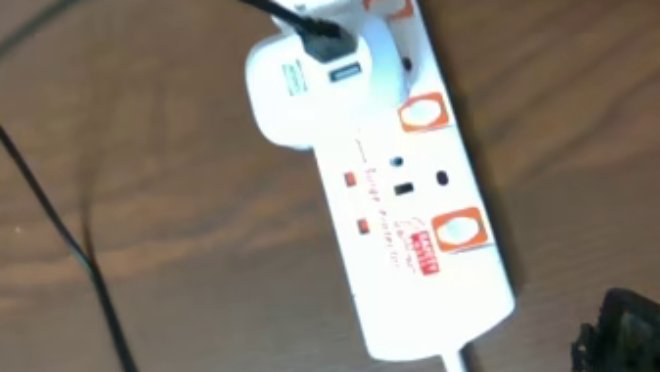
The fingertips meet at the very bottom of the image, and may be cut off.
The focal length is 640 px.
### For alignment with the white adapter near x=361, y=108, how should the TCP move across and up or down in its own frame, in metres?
0.046 to the right, 0.030 down

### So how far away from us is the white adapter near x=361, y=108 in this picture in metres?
0.264

